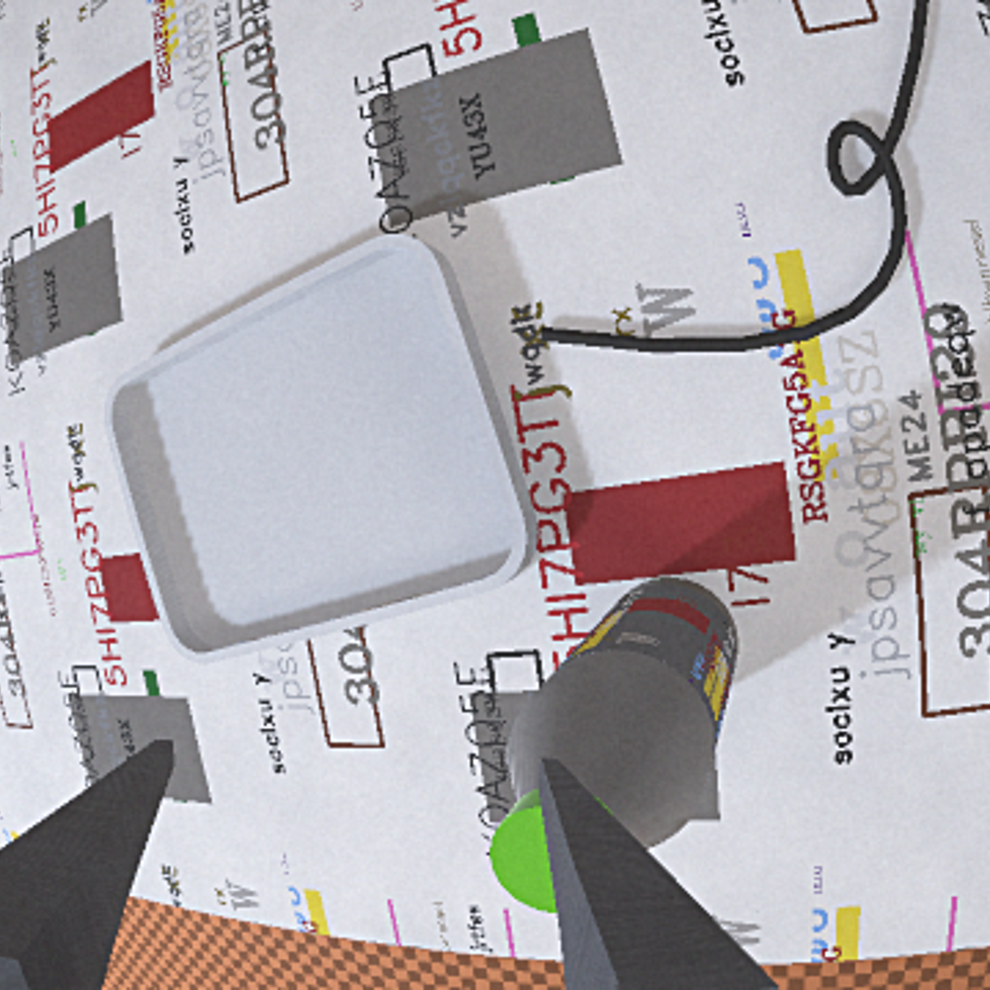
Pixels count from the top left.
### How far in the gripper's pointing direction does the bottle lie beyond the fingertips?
Around 40 mm forward.

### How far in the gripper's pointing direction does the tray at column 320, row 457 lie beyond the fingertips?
Around 263 mm forward.

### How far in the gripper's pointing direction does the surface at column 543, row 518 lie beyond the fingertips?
Around 212 mm forward.

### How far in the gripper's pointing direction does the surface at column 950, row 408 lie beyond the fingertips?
Around 146 mm forward.

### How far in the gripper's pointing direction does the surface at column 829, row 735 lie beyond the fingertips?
Around 138 mm forward.

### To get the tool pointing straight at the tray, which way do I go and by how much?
Approximately 37 mm to the left and 2 mm up.

